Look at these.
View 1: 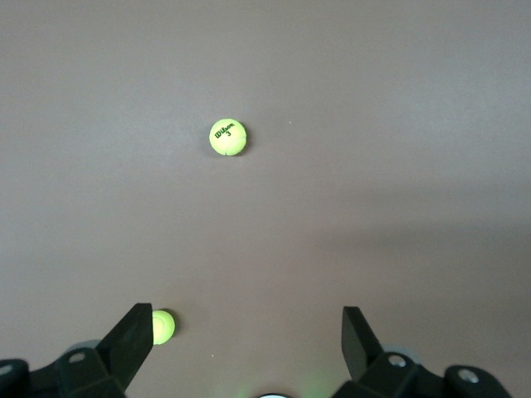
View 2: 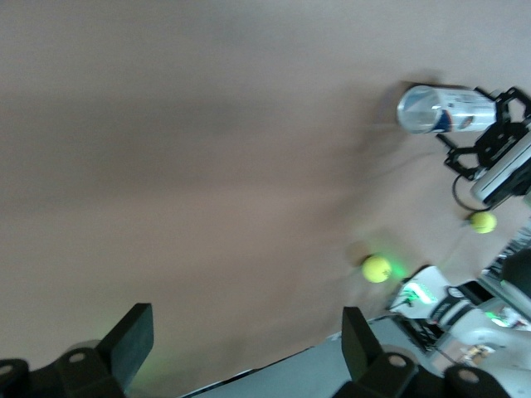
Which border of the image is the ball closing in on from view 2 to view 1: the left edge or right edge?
Left edge.
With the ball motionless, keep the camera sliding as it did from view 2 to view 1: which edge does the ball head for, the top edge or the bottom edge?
The top edge.
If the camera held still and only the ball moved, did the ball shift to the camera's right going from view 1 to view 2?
Yes.
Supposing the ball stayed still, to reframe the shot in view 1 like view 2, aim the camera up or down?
Up.
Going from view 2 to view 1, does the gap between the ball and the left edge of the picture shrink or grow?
Shrink.
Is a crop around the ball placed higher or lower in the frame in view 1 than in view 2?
Higher.
